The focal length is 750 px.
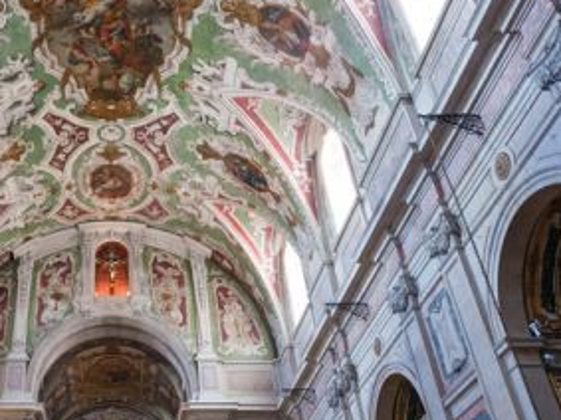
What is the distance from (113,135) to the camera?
18052 mm

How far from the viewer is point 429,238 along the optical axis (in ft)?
37.9

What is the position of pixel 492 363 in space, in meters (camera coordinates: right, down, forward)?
(2.45, 1.86, 9.81)

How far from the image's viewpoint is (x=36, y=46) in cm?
1493

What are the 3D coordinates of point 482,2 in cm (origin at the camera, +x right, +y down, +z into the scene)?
(226, -242, 959)

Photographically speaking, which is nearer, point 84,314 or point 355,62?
point 355,62

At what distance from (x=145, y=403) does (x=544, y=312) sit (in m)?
21.1

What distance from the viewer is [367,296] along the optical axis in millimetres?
14401

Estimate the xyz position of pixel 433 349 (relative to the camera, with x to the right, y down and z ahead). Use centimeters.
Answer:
(212, 204, 1167)

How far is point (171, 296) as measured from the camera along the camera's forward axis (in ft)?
71.5

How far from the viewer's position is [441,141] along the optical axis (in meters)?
11.2

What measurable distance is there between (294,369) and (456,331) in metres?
8.86

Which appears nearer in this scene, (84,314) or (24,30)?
(24,30)

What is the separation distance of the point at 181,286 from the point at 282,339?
358cm

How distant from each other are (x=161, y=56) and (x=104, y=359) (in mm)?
12612

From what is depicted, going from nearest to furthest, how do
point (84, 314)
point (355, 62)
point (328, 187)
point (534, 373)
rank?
point (534, 373) → point (355, 62) → point (328, 187) → point (84, 314)

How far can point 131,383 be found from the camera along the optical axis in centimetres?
2686

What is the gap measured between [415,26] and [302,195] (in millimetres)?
5418

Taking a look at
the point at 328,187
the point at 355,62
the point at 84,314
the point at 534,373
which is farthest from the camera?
the point at 84,314

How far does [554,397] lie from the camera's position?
931cm

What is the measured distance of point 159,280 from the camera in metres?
21.9

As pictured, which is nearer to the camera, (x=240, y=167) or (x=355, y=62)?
(x=355, y=62)

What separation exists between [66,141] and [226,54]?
503cm
